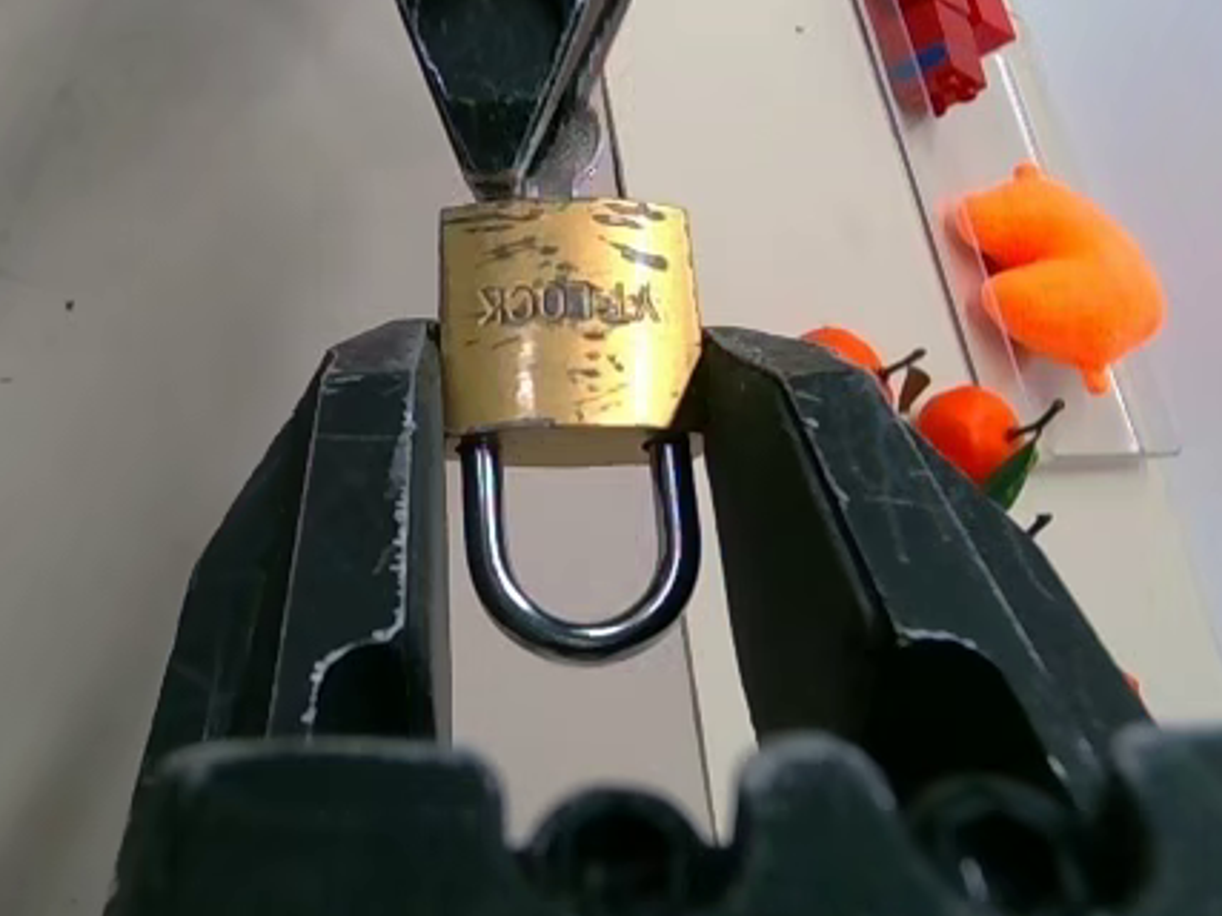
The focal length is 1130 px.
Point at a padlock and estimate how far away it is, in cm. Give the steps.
Location: (570, 319)
Edge pixels: (570, 201), (570, 659)
Span in pixels = 659 − 201 = 458 px
True span ≈ 4.1 cm
Distance from the camera = focal length × true span / span in pixels = 1130 × 4.1 / 458 = 10.1 cm
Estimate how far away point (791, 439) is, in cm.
7.7
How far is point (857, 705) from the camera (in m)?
0.07
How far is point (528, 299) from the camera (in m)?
0.10
